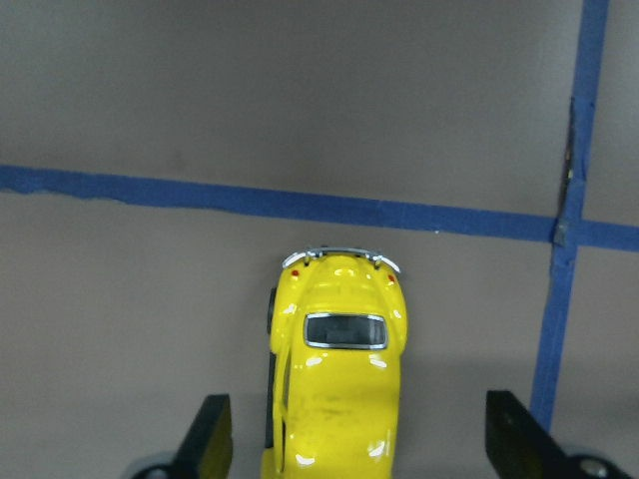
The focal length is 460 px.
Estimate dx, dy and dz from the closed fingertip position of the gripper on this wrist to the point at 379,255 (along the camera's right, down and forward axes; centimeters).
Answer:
(0.9, -5.3, 1.0)

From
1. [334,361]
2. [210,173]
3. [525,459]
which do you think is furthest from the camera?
[210,173]

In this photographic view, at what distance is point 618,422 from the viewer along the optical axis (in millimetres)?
186

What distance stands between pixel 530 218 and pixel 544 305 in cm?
3.5

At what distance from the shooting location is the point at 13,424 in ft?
0.555

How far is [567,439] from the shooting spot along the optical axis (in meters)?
0.186

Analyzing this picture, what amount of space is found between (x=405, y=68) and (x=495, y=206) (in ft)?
0.199

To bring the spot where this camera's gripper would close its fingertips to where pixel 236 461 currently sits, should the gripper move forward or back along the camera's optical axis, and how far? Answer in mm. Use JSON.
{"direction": "back", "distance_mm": 52}

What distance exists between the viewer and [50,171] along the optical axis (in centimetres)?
16.1

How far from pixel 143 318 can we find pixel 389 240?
9.5cm

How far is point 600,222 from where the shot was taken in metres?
0.177

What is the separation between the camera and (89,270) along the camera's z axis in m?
0.165

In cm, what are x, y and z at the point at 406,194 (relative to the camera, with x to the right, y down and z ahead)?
(3.0, -1.6, 17.0)

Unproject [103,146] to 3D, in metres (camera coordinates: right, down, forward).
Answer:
(-0.078, -0.032, 0.161)

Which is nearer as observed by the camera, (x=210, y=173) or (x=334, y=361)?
(x=334, y=361)

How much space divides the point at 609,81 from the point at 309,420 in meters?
0.163

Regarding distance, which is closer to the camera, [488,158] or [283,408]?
[283,408]

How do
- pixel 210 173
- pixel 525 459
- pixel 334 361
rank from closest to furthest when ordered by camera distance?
pixel 525 459 → pixel 334 361 → pixel 210 173

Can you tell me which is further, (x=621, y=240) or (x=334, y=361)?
(x=621, y=240)

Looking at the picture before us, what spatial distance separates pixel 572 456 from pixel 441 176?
3.90 inches

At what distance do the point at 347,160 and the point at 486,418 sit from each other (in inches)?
3.75

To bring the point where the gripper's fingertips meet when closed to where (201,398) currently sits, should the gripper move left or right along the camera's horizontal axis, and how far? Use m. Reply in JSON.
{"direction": "left", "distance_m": 0.057}

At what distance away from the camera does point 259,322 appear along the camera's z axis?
0.172 meters

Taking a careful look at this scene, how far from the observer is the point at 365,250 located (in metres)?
0.169

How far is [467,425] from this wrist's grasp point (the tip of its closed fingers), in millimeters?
52

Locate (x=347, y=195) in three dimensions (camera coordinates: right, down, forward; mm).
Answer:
(8, -15, 169)

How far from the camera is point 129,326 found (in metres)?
0.168
